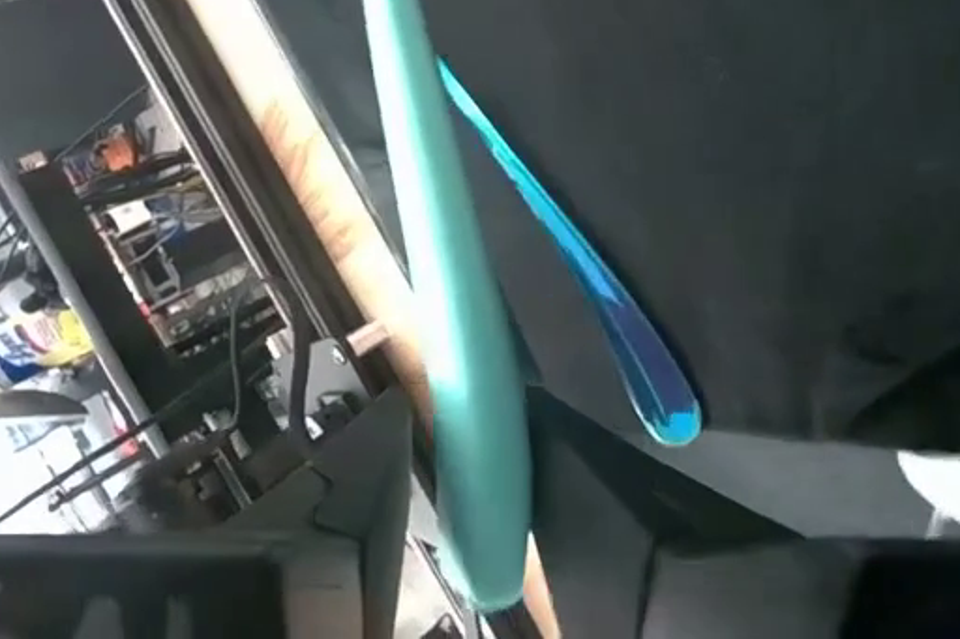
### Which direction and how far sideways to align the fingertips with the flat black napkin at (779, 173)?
4.5 cm to the right to line up with the flat black napkin at (779, 173).

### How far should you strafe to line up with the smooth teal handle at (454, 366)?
That's 0.3 cm to the left.

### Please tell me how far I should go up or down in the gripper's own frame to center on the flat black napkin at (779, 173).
4.2 cm up relative to the gripper axis.

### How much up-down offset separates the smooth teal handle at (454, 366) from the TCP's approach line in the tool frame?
That's 1.5 cm up, gripper frame.

